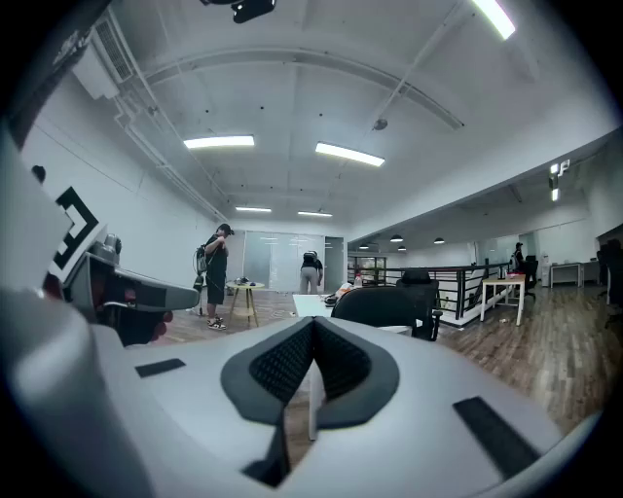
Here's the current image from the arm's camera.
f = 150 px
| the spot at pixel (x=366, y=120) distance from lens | 224.3 centimeters |
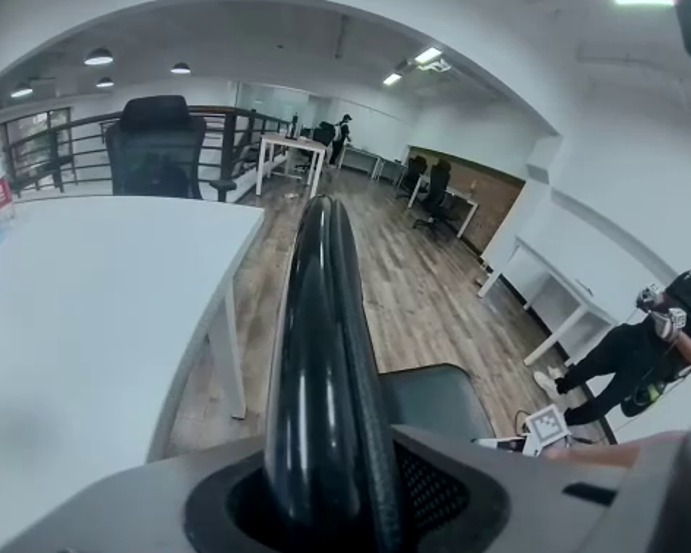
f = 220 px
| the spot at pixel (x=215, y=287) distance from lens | 21.3 centimeters |
